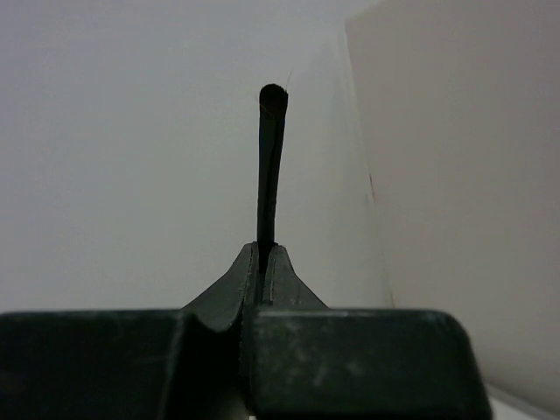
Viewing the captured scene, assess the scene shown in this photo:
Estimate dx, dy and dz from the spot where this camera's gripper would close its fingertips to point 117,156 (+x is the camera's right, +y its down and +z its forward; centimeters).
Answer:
(-17.6, -7.8, 22.7)

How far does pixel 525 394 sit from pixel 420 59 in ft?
1.582

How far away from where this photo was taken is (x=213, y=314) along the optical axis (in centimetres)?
7.6

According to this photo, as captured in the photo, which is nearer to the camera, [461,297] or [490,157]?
[490,157]

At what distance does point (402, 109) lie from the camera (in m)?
0.500

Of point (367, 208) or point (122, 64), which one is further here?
point (367, 208)

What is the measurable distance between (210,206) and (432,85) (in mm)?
334

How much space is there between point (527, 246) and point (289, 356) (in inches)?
19.38

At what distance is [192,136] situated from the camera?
1.376 feet

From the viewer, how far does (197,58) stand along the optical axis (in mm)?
419

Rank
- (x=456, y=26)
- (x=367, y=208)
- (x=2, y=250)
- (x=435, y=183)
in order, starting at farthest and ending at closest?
(x=367, y=208) > (x=435, y=183) > (x=456, y=26) > (x=2, y=250)

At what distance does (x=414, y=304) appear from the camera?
23.47 inches

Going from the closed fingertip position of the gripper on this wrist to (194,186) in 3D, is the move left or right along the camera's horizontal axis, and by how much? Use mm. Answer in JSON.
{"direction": "left", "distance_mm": 103}

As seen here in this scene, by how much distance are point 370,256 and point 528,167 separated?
0.276m

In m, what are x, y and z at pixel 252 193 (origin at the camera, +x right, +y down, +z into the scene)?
(-0.042, -0.023, 0.468)

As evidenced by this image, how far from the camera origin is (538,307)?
16.92 inches

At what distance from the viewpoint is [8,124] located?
1.070ft

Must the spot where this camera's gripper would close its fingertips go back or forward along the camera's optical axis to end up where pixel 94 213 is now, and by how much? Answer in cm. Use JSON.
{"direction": "forward", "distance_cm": 21.8}

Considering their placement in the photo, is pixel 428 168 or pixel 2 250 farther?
pixel 428 168

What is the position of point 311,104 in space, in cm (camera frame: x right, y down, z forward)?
(4.1, -15.8, 51.2)

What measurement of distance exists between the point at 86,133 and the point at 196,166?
12.3 cm

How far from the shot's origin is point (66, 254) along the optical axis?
1.165ft

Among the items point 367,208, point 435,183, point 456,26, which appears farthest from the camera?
point 367,208

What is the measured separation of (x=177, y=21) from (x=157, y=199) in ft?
0.700

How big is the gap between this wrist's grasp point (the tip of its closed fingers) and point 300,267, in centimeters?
37.6

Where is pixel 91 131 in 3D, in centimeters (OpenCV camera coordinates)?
(-20.4, -8.4, 36.2)

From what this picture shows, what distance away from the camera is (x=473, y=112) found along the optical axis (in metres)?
0.424
